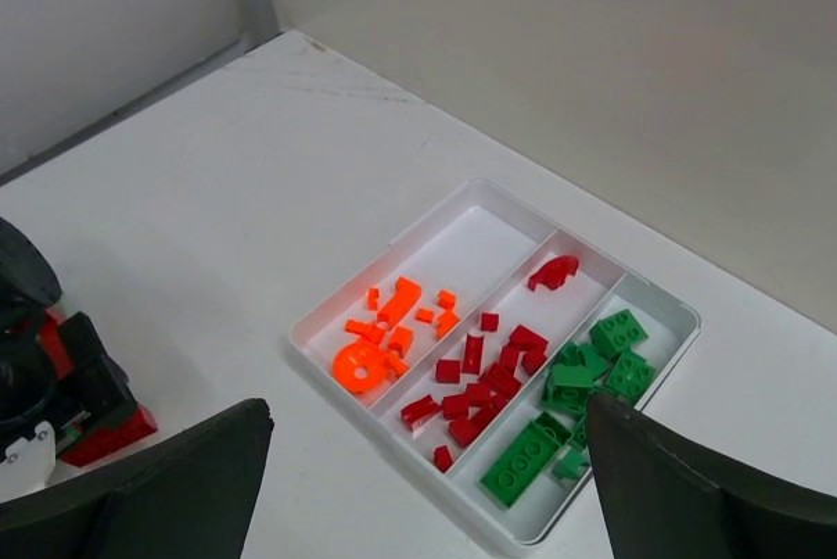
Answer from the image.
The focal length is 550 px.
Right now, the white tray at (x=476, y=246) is 17.0 in from the gripper tips.
